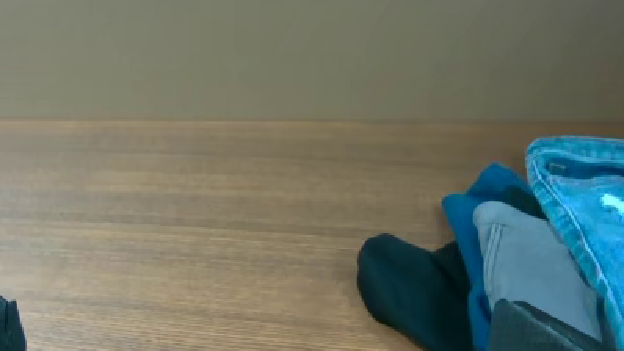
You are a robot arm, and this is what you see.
Which one is deeper in the image, the surface at 500,238 or the surface at 422,47?
A: the surface at 500,238
B: the surface at 422,47
B
From this vantage point, how far off is the surface at 250,336?
A: 34 centimeters
B: 16 centimeters
A
Looking from the camera, how much further away is the surface at 562,91 than the surface at 433,298?
A: 52 centimeters
B: 6 centimeters
C: 12 centimeters
D: 25 centimeters
D
Compute the depth of the surface at 435,332 in camera coordinates.
A: 106 centimeters
B: 58 centimeters
C: 32 centimeters
D: 192 centimeters
C
